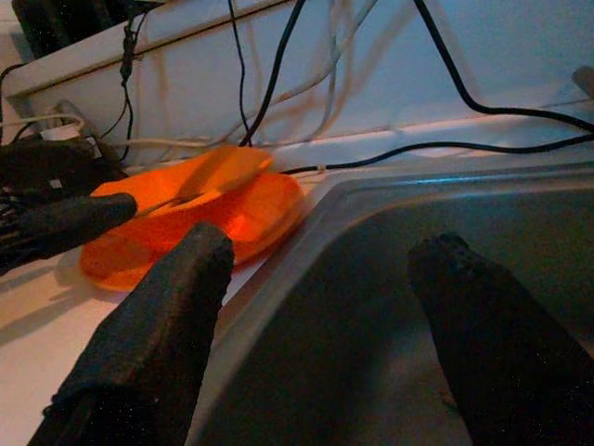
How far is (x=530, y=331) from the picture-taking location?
63 millimetres

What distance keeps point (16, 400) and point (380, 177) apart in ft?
1.103

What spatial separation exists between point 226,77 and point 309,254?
28.9cm

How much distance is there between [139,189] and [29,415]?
9.85 inches

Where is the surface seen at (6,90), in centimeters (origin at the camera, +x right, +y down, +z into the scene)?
(-52.0, -23.3, 65.8)

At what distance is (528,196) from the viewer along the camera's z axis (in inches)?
11.76

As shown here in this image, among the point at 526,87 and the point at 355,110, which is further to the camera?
the point at 355,110

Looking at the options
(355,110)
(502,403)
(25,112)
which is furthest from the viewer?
(25,112)

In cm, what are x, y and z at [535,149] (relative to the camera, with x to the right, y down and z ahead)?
(22.9, -6.7, 34.6)

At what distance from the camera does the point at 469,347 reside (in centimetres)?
7.5

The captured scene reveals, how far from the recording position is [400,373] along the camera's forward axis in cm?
34.7

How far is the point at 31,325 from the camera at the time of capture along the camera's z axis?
0.942 ft

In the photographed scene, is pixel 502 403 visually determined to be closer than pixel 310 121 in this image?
Yes

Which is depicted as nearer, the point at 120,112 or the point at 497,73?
the point at 497,73

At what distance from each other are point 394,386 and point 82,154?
1.717ft

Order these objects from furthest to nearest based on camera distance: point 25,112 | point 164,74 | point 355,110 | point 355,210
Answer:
point 25,112 → point 164,74 → point 355,110 → point 355,210

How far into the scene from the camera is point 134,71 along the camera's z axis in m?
0.531

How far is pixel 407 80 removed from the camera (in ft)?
1.272

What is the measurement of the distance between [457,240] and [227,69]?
1.415 ft

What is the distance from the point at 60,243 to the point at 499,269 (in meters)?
0.216

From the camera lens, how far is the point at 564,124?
1.107 feet

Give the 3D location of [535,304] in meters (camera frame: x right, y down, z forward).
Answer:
(0.045, 0.016, 0.069)

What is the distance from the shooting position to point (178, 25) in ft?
1.507
